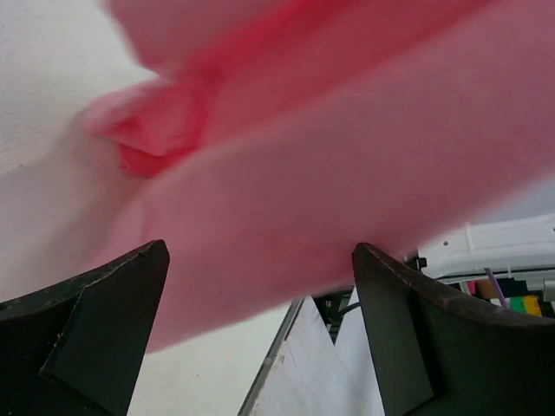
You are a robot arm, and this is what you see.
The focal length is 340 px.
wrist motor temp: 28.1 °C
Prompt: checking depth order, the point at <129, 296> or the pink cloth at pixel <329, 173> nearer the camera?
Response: point at <129, 296>

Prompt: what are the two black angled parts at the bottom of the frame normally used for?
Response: gripping objects

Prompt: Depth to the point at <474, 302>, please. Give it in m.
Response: 0.081

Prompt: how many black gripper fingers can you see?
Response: There are two black gripper fingers in view.

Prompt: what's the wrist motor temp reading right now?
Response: The wrist motor temp reads 28.1 °C.

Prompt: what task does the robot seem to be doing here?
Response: handling a piece of cloth

